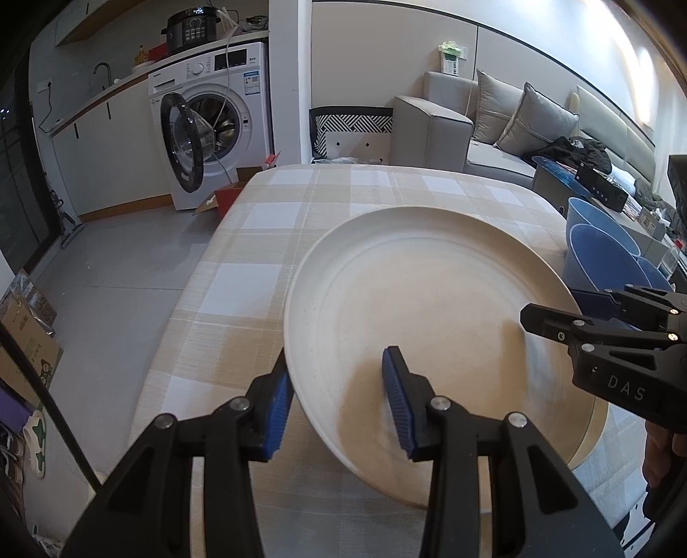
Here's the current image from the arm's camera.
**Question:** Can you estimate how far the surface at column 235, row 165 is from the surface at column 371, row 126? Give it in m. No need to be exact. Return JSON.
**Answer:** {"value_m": 0.92}

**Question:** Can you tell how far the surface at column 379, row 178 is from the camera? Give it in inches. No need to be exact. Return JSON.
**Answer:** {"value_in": 19}

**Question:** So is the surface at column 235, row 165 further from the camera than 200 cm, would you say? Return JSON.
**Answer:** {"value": false}

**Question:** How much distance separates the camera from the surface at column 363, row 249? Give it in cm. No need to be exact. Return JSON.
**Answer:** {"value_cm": 17}

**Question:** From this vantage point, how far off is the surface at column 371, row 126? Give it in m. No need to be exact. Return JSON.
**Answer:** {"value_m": 1.48}

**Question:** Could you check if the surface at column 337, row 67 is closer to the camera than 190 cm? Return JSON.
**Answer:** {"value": true}

